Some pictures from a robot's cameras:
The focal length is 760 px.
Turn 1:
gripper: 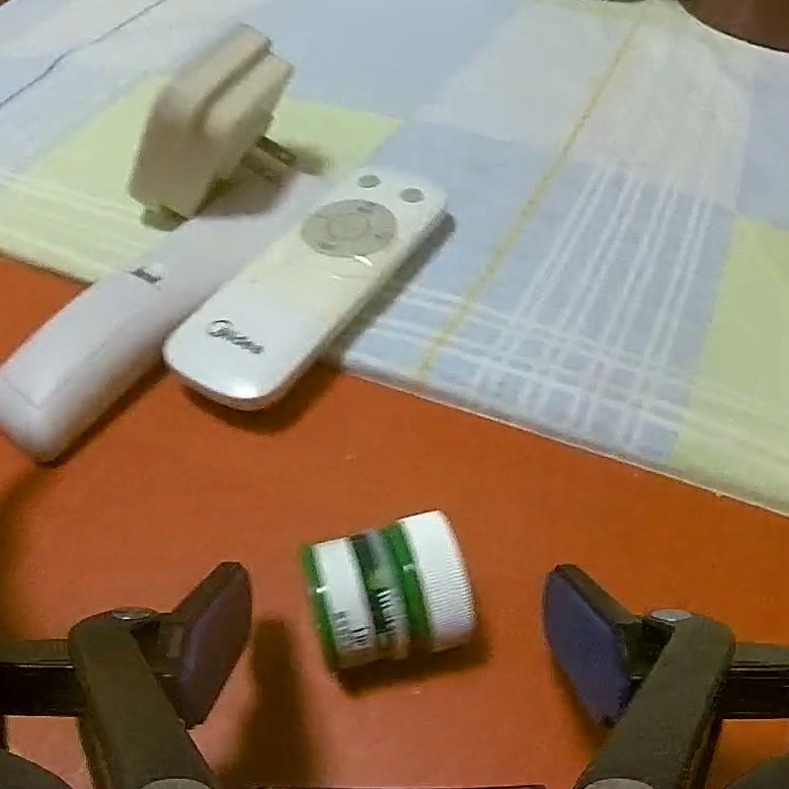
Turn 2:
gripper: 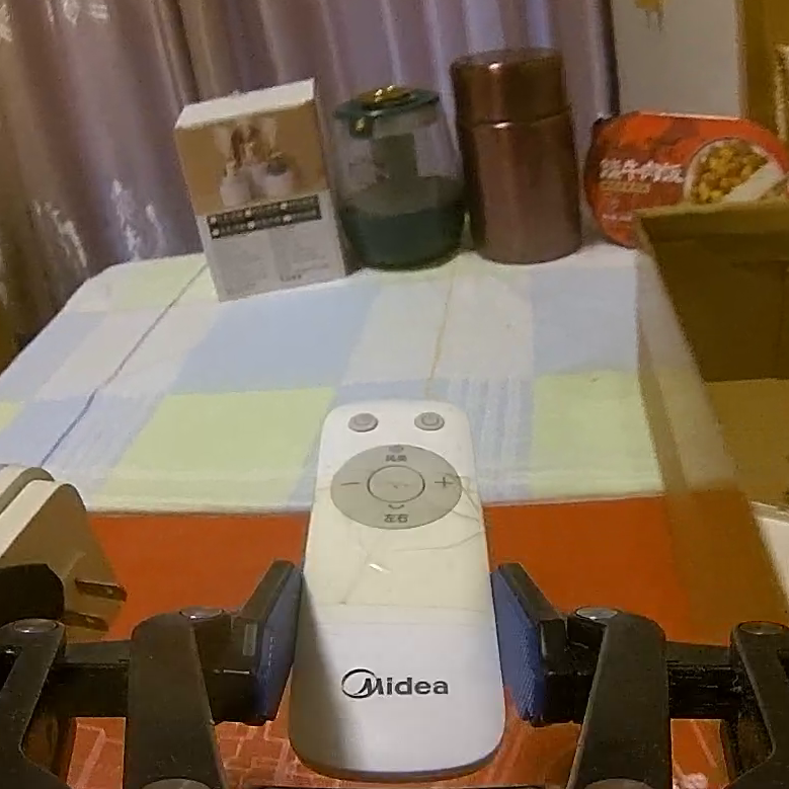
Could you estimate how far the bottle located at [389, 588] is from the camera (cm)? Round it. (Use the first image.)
15 centimetres
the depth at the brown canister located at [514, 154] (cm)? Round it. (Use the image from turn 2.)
66 centimetres
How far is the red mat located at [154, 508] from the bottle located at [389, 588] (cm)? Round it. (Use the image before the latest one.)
8 centimetres
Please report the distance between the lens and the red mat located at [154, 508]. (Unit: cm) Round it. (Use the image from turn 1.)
20 centimetres
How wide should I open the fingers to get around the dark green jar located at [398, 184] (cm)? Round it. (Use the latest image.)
12 centimetres
